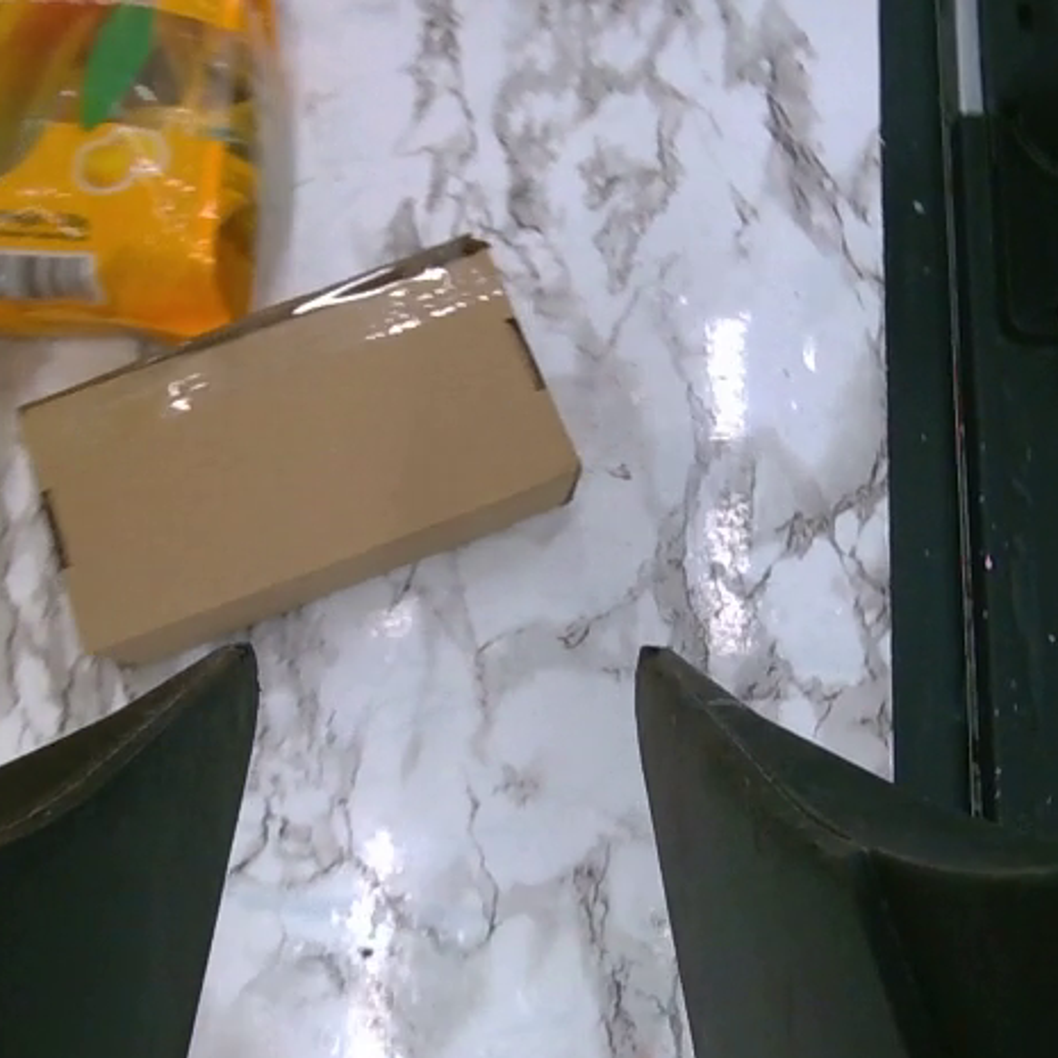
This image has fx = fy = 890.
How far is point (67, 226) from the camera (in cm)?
32.2
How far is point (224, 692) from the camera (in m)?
0.13
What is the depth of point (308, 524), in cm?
30.4
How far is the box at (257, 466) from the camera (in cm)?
30.9
